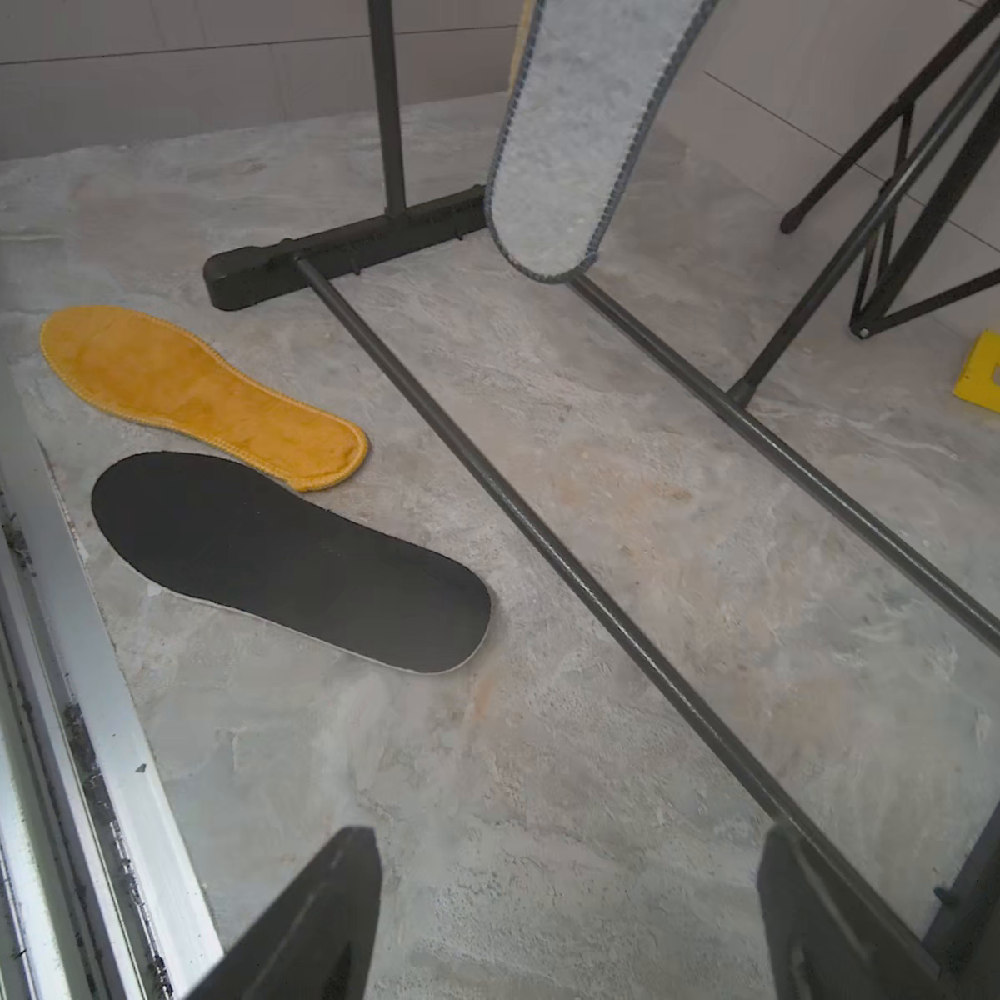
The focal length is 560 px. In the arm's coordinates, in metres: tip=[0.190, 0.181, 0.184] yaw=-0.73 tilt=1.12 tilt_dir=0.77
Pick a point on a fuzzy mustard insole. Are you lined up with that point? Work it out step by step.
Fuzzy mustard insole: at (129, 359)
Going straight down, the gripper lands at: (503, 931)
Gap right in the image ≈ -0.275 m
Gap up in the image ≈ 0.291 m
Image right, in the arm's axes = (cos(yaw), sin(yaw)) = (cos(-0.73), sin(-0.73)) = (0.745, -0.667)
Image up, in the arm's axes = (-sin(yaw), cos(yaw)) = (0.667, 0.745)
Move = gap right × image right + gap up × image up = -0.275 × (0.745, -0.667) + 0.291 × (0.667, 0.745) = (-0.011, 0.400) m
Target = tip + move = (0.190, 0.181) + (-0.011, 0.400) = (0.179, 0.581) m
Length of the move = √((-0.011)² + 0.400²) = 0.400 m
Lined up (within 0.02 m)? 0.400 ≥ 0.02, so no
